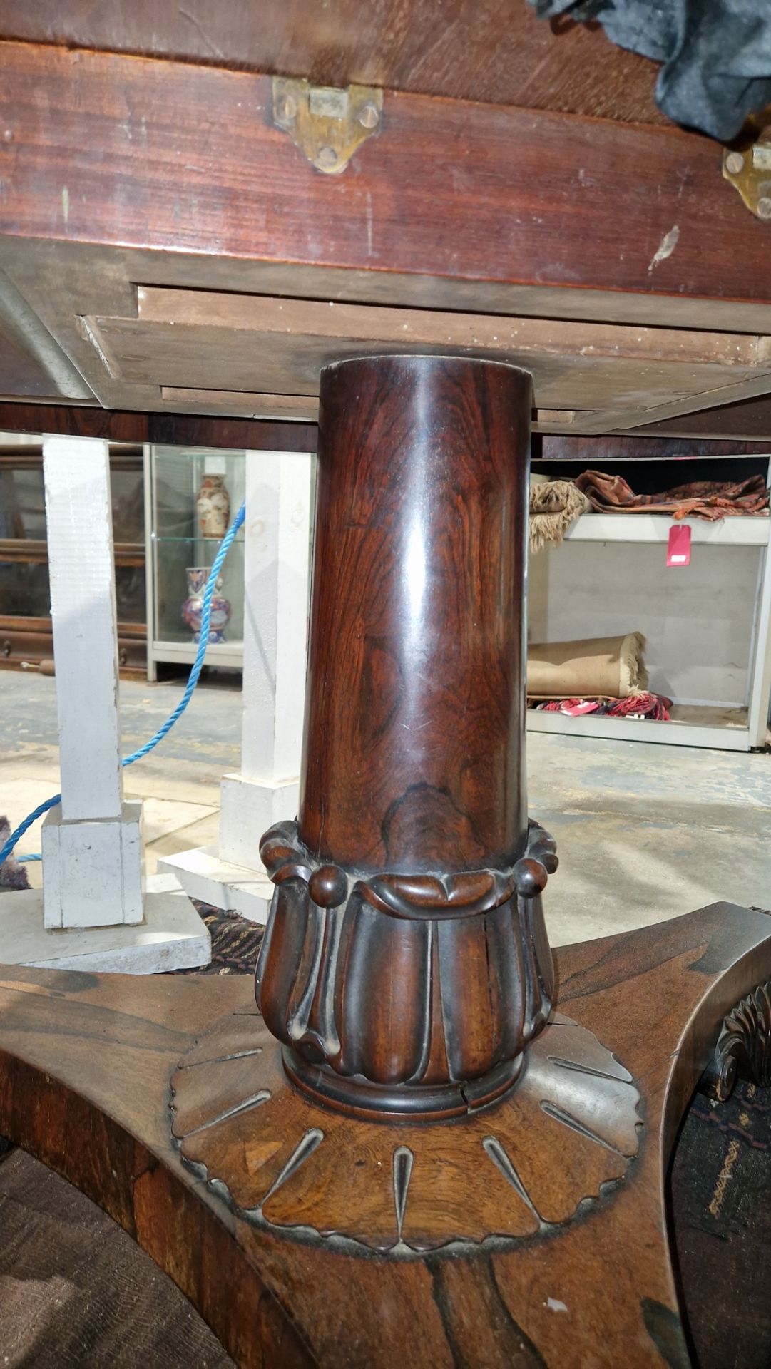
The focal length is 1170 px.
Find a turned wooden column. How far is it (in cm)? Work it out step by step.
Location: (411, 751)
Edges: (400, 1112), (428, 356)
Size in the image = √((428 - 400)² + (1112 - 356)²) = 757 px
Physical size ≈ 47.4 cm
Distance from the camera = focal length · physical size / size in the image = 1170 · 47.4 / 757 = 73.3 cm
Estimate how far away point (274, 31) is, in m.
0.532
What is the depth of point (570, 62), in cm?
55.1
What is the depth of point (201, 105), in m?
0.557
